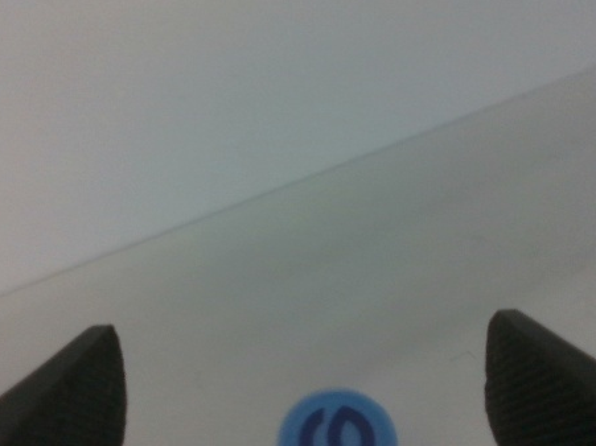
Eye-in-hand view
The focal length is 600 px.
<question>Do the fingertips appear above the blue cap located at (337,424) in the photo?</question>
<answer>yes</answer>
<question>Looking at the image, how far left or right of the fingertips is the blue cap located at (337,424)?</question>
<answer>1.0 in right</answer>
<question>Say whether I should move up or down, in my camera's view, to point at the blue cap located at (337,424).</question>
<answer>down</answer>
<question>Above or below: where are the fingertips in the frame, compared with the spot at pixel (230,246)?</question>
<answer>below</answer>
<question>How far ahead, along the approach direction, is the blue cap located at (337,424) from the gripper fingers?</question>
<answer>7.4 in</answer>
